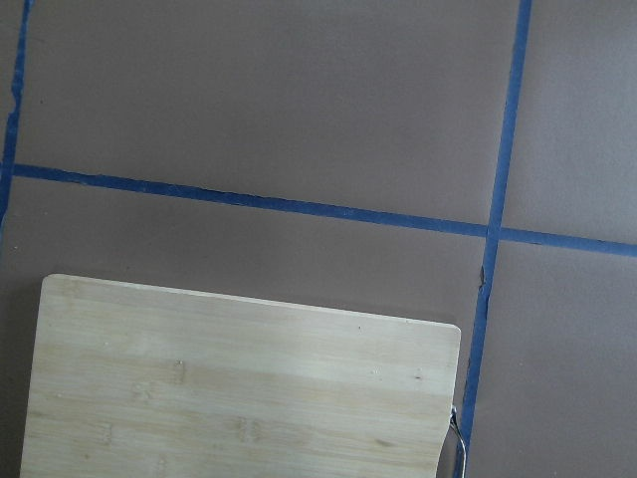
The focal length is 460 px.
In this image, the depth of the spot at pixel column 331, row 82 is roughly 38 centimetres.
Relative to the camera, the spot at pixel column 504, row 151 sits at a depth of 38 centimetres.
The spot at pixel column 410, row 358 appears at a camera distance of 37 centimetres.
